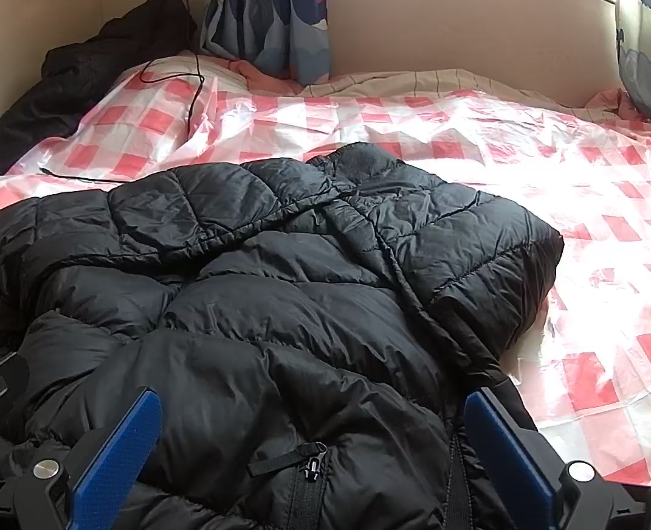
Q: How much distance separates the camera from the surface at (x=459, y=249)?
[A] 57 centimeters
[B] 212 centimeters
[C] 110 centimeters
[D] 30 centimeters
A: D
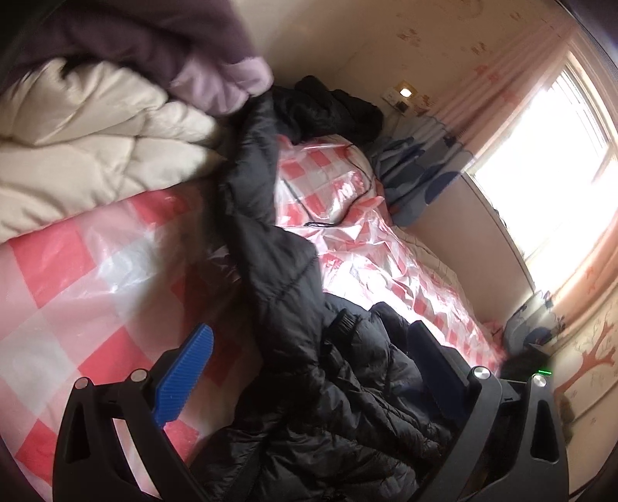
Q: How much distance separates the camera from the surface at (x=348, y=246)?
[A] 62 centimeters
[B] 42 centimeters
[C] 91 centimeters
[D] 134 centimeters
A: A
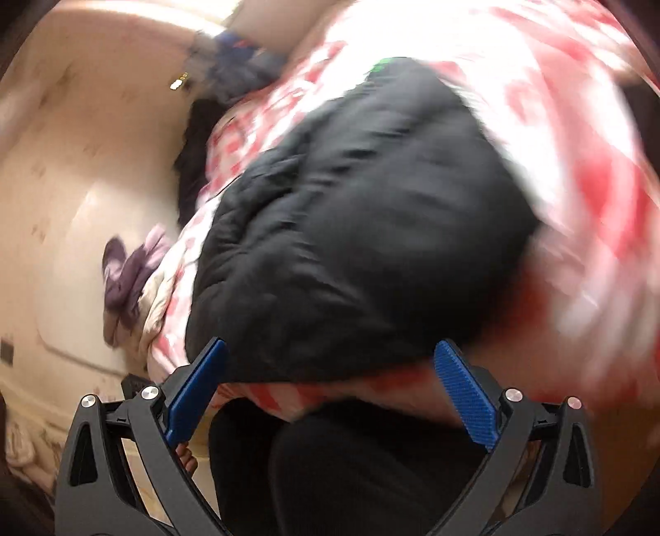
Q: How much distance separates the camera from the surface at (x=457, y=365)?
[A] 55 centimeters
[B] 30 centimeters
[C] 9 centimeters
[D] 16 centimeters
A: C
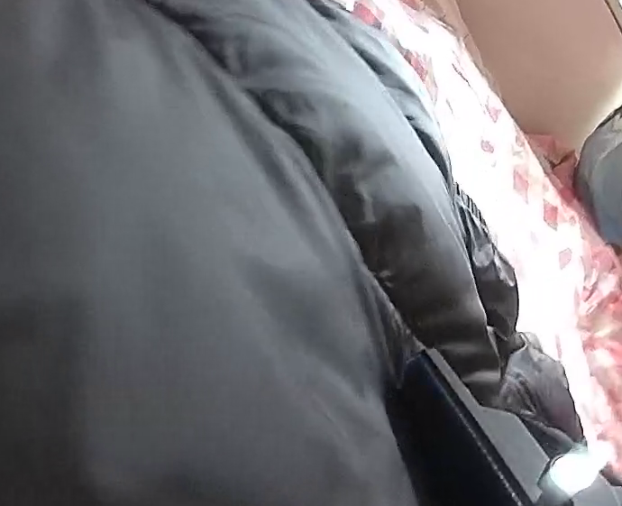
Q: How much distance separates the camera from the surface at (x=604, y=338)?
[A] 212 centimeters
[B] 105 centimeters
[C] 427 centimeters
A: B
